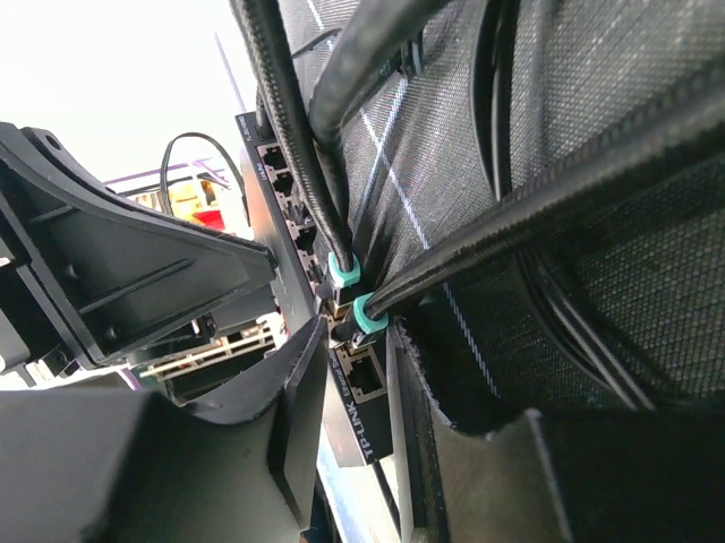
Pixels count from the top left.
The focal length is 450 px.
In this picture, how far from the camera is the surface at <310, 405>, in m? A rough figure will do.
Around 0.10 m.
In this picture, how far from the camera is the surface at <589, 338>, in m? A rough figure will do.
Around 0.07 m.
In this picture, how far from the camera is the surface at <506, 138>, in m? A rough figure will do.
Around 0.07 m.
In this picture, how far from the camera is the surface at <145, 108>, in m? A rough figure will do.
Around 0.56 m.
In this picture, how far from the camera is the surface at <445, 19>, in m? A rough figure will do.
Around 0.08 m.
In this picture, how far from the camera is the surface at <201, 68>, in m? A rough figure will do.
Around 0.54 m.
